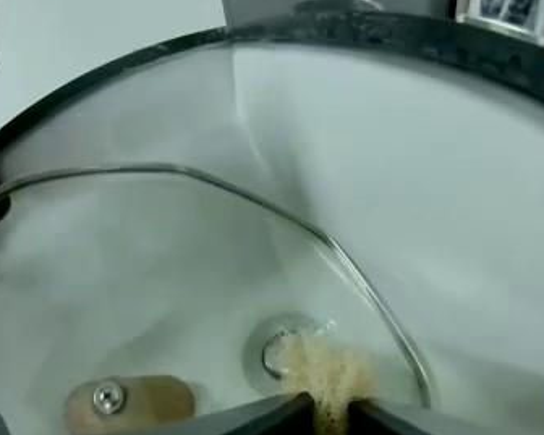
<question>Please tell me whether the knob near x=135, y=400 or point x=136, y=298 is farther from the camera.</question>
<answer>Point x=136, y=298.</answer>
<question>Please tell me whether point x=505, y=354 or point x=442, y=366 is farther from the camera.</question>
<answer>Point x=442, y=366.</answer>
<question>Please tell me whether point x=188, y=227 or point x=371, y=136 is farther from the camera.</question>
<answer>Point x=188, y=227.</answer>
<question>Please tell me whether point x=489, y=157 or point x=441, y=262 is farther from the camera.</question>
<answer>Point x=441, y=262.</answer>
